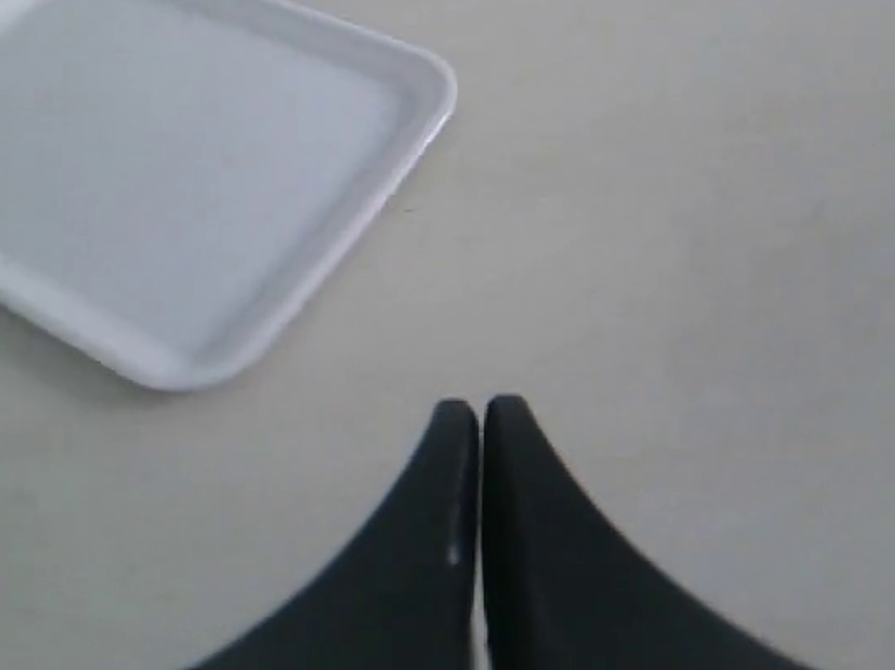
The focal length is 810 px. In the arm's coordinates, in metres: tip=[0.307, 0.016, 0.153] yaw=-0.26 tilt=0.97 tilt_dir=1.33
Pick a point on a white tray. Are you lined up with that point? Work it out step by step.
White tray: at (180, 141)
Where the gripper would land if it went straight down: (473, 649)
Gap right in the picture ~ -0.141 m
Gap up in the picture ~ 0.214 m
Picture right, in the arm's axes = (cos(yaw), sin(yaw)) = (cos(-0.26), sin(-0.26)) = (0.966, -0.257)
Picture up, in the arm's axes = (-sin(yaw), cos(yaw)) = (0.257, 0.966)
Move = gap right * picture right + gap up * picture up = -0.141 * (0.966, -0.257) + 0.214 * (0.257, 0.966) = (-0.081, 0.243) m
Target = tip + move = (0.307, 0.016) + (-0.081, 0.243) = (0.226, 0.259) m
Length of the move = sqrt((-0.081)**2 + 0.243**2) = 0.256 m
Lined up (within 0.02 m)? 0.256 >= 0.02, so no
